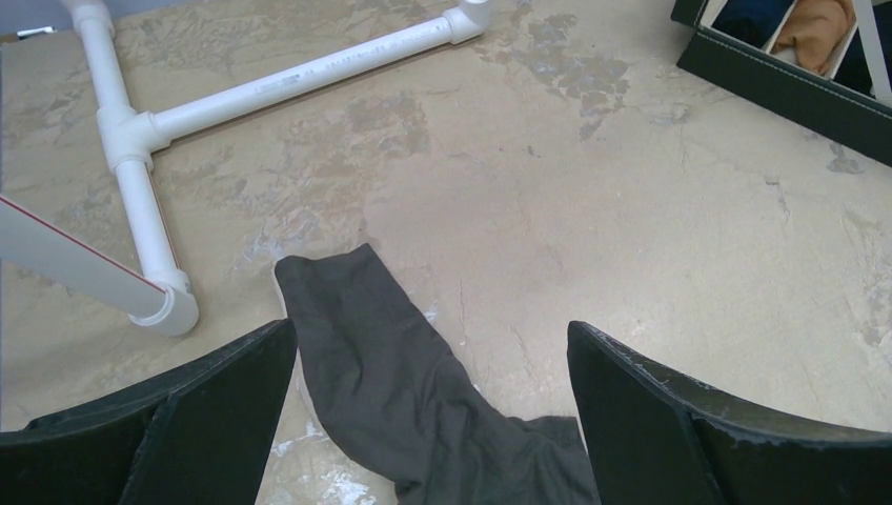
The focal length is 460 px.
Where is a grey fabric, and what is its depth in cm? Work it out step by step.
Location: (407, 418)
Opposite edges: (366, 467), (457, 359)
Size in the image = sqrt((457 - 366)**2 + (467 - 359)**2) = 141 px
True size ~ 9.6 cm
Distance = focal length * true size / size in the image = 460 * 9.6 / 141 = 31.3 cm
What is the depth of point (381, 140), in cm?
44.0
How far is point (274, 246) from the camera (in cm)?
39.5
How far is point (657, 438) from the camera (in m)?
0.083
